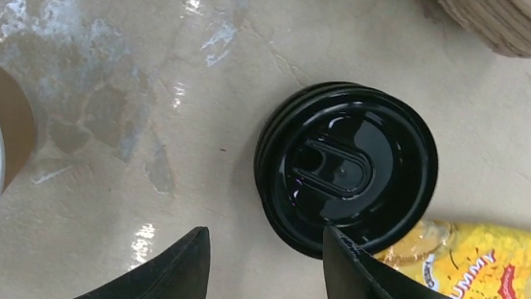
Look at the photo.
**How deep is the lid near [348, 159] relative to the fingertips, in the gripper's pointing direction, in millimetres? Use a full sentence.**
Measured along the approach axis, the fingertips are short of the lid near [348, 159] by 59 millimetres.

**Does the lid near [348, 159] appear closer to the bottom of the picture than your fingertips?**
No.

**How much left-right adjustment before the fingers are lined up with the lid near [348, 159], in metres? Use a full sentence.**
In the left-right direction, the lid near [348, 159] is displaced from the claw by 0.043 metres right.

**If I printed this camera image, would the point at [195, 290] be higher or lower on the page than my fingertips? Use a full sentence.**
In the camera image, the point at [195, 290] appears lower than the fingertips.

